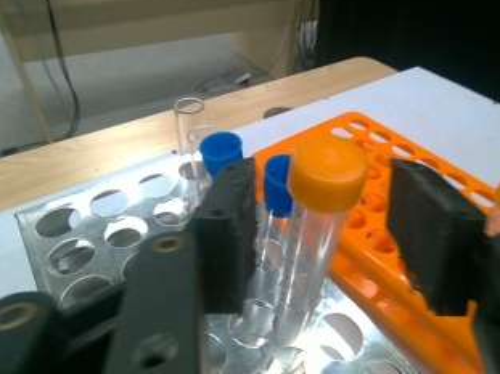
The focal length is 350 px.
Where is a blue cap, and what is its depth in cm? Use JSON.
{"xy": [222, 145], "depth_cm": 13.5}
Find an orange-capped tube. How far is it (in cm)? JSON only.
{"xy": [328, 162], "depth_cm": 8.8}
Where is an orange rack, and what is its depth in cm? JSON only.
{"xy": [367, 268], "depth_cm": 19.3}
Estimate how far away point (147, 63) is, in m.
1.98
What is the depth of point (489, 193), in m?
0.24
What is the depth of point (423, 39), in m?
1.16
